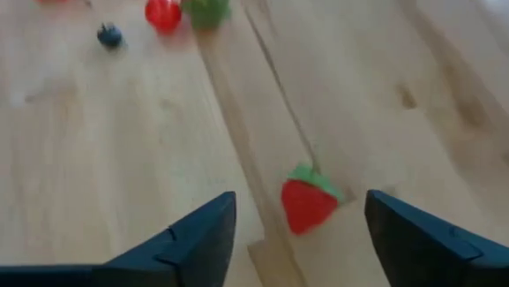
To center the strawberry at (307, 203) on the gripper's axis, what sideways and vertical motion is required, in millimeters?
6 millimeters to the right / 28 millimeters down

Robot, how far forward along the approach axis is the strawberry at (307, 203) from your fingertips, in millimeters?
52 millimeters

